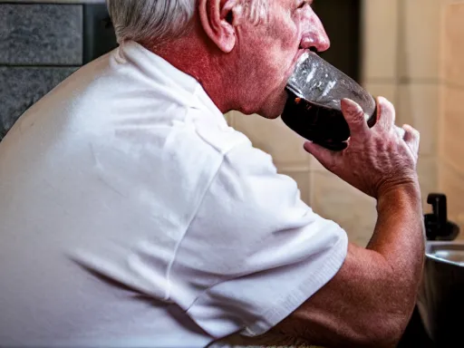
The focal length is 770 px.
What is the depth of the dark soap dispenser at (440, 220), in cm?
135.3
